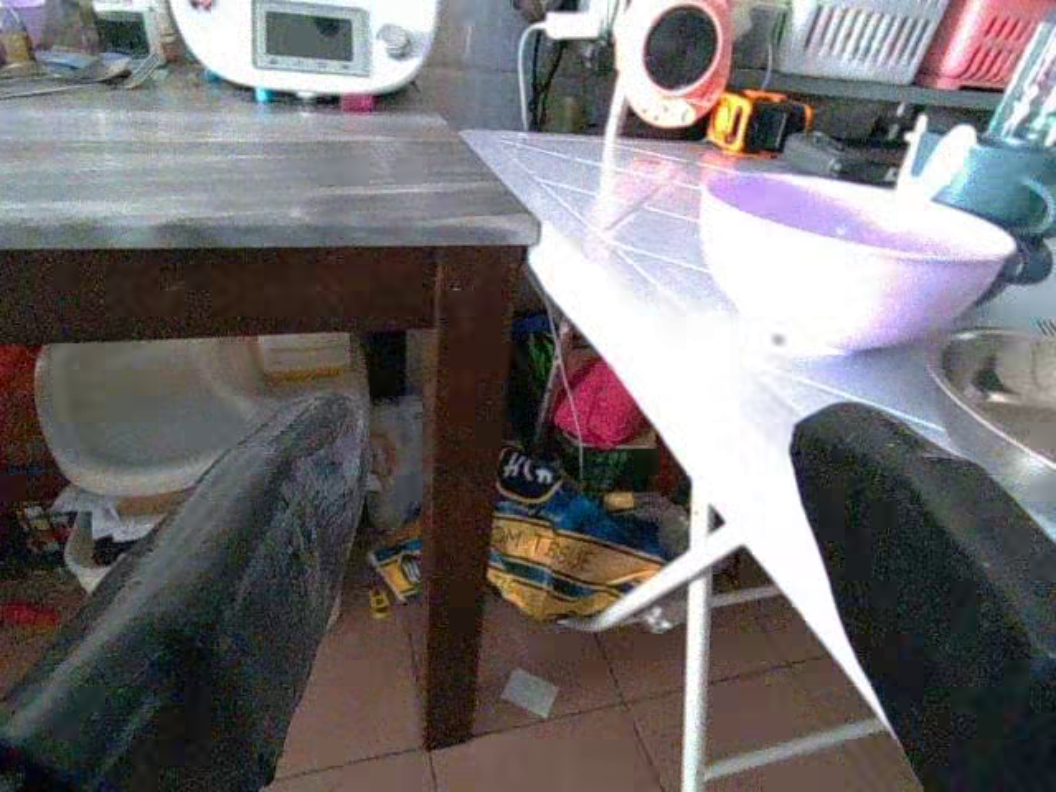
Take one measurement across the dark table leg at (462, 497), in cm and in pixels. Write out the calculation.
Actual span ≈ 6.1 cm
Endpoints: (427, 494), (492, 501)
Span in pixels = √((492 - 427)² + (501 - 494)²) = 65 px
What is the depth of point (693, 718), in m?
0.702
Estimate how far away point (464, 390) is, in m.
0.537
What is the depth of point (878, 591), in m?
0.079
